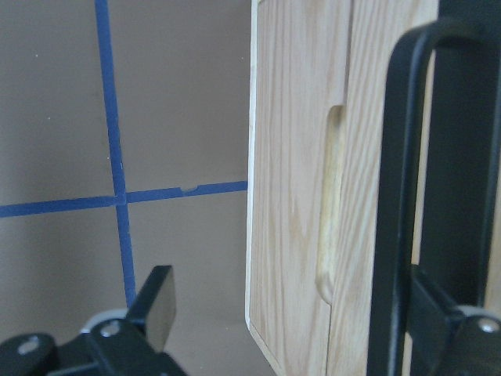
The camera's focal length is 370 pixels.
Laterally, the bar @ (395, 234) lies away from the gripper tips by 3.9 centimetres right.
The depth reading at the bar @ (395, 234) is 13.1 centimetres.
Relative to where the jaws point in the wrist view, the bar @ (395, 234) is 2.7 centimetres up.
